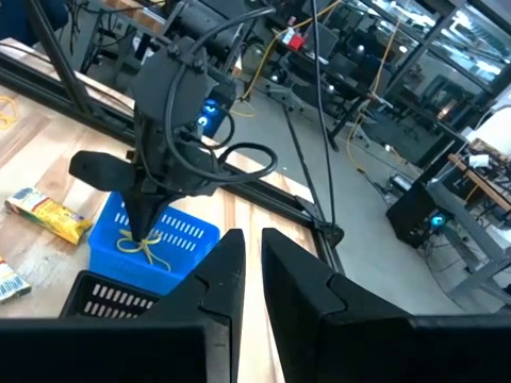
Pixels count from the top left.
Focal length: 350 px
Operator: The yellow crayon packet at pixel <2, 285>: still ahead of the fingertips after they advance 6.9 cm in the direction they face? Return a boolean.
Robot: true
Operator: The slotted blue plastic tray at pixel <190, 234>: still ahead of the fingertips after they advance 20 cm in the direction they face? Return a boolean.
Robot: true
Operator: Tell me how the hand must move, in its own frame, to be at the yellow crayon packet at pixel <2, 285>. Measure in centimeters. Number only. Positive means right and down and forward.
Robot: (-21.6, 13.8, 16.7)
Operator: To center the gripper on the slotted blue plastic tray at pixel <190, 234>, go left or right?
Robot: left
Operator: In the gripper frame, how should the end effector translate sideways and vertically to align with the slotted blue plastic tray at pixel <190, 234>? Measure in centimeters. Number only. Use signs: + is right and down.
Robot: (-6.3, 17.3)
